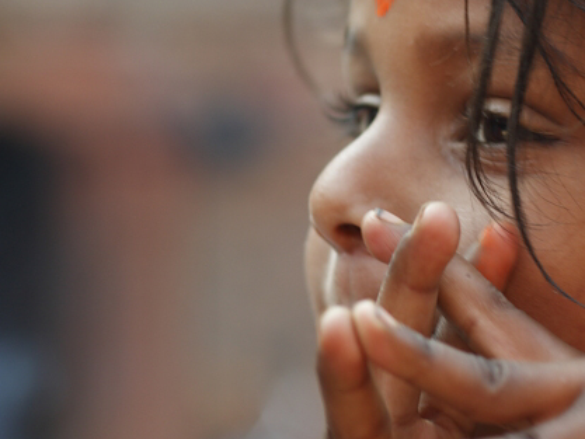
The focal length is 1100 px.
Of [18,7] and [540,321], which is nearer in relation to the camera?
[540,321]

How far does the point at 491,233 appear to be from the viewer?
3.46 ft

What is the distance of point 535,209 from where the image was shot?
1085mm

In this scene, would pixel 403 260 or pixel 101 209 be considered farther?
pixel 101 209

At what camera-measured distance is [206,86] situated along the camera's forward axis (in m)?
6.48

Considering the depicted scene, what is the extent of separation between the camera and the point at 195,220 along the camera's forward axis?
656cm

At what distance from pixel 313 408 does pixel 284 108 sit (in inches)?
69.6

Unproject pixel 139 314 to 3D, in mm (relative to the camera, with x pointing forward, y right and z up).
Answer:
(6557, -914, -569)

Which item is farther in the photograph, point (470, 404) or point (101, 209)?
point (101, 209)

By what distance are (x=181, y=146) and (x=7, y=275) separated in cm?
135

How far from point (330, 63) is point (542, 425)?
5.32 m

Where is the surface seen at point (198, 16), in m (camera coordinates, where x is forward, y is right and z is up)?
(6.43, -0.55, 1.20)

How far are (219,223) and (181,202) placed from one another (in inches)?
10.3

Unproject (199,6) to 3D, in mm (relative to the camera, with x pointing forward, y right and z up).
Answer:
(6431, -546, 1258)

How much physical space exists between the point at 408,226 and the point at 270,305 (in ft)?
18.4

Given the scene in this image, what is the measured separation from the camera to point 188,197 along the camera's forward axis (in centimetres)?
652

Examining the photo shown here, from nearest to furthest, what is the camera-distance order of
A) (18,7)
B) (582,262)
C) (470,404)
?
(470,404) < (582,262) < (18,7)

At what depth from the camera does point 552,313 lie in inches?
42.8

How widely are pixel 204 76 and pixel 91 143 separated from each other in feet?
2.56

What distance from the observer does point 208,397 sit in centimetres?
662

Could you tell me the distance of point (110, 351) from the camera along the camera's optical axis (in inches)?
259

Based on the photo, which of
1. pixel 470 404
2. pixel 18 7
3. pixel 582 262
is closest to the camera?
pixel 470 404

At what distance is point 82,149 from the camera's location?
6.51 meters
